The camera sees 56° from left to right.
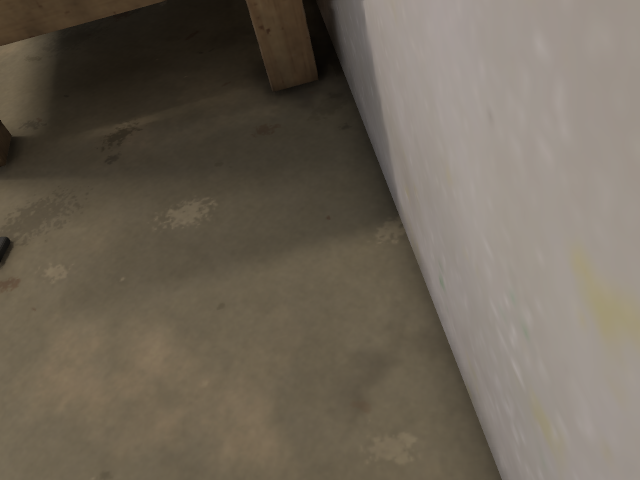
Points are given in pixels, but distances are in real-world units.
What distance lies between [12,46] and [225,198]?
624 mm

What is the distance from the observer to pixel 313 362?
591 mm

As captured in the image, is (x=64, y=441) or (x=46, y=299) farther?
(x=46, y=299)

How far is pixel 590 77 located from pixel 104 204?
27.78 inches

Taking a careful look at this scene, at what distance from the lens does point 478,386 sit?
0.49 metres

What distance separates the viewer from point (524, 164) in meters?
0.25

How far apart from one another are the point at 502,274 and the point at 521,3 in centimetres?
15.8

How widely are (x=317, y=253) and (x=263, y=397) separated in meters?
0.17

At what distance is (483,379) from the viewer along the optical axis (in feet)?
1.51

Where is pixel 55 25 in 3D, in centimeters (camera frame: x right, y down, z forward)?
(-33.2, -26.9, 75.5)

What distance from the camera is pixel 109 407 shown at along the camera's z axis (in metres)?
0.60

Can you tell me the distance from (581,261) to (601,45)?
83mm

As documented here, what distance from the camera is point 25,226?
0.79 m

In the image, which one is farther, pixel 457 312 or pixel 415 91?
pixel 457 312

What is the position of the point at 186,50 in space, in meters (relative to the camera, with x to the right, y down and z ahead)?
(-0.217, -0.308, 0.977)

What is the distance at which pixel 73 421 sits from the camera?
0.60 metres

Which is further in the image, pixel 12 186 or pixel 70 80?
pixel 70 80

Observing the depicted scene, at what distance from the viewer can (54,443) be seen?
1.923 ft

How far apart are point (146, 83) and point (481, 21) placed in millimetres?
777

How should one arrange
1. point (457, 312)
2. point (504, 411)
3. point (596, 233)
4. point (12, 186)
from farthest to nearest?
point (12, 186), point (457, 312), point (504, 411), point (596, 233)

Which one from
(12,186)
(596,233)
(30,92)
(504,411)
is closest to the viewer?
(596,233)

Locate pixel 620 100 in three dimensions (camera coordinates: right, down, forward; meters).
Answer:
(0.083, -0.038, 0.166)

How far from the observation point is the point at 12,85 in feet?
3.29
